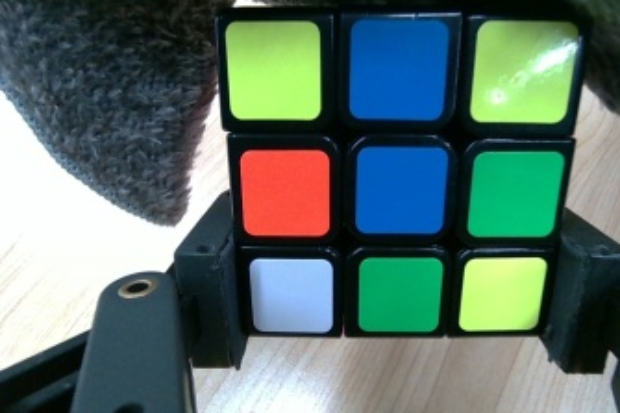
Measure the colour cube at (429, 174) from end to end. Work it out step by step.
Physical span ~ 6.1 cm
Endpoints: (231, 170), (567, 177)
Span in pixels = sqrt((567 - 231)**2 + (177 - 170)**2) = 336 px
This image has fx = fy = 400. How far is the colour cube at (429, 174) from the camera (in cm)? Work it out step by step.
Depth = focal length * physical span / span in pixels = 400 * 6.1 / 336 = 7.3 cm
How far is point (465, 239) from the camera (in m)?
0.076
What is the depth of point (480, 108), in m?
0.068
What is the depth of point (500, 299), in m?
0.080
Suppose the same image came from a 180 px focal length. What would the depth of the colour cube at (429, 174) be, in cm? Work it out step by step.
Depth = focal length * physical span / span in pixels = 180 * 6.1 / 336 = 3.3 cm
